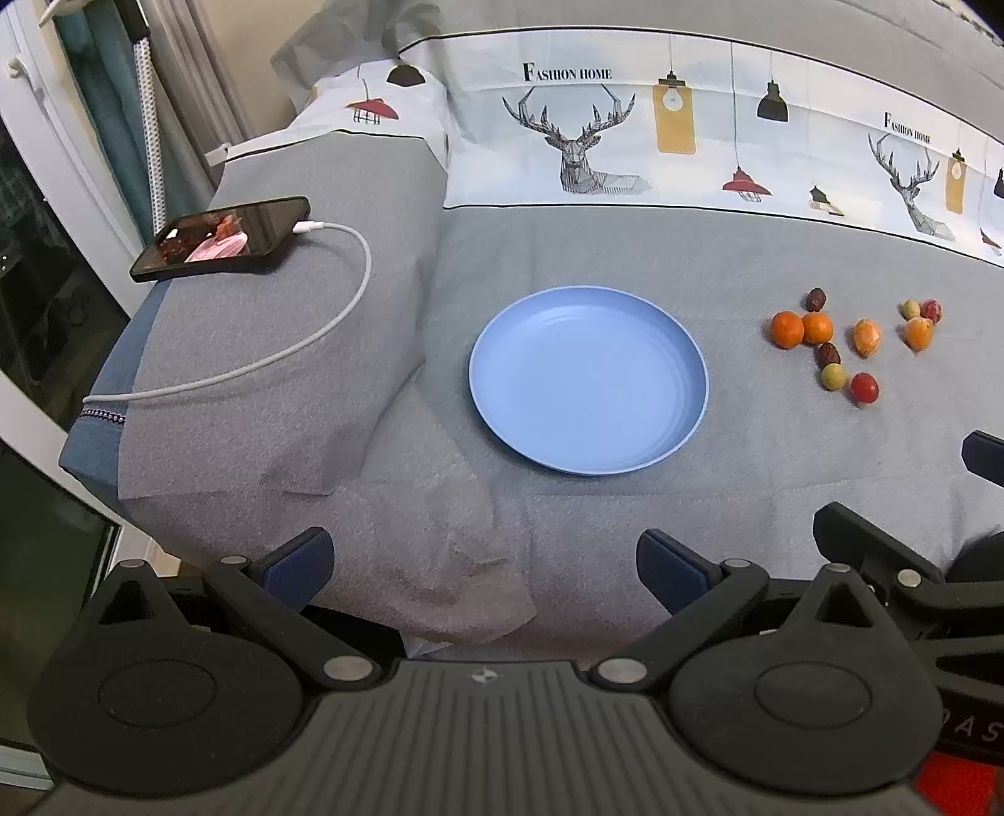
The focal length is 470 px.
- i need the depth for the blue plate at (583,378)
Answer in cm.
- Approximately 38.6 cm.
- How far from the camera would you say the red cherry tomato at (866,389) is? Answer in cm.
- Approximately 32.7 cm.
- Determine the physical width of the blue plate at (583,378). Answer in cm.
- Approximately 19.6 cm.
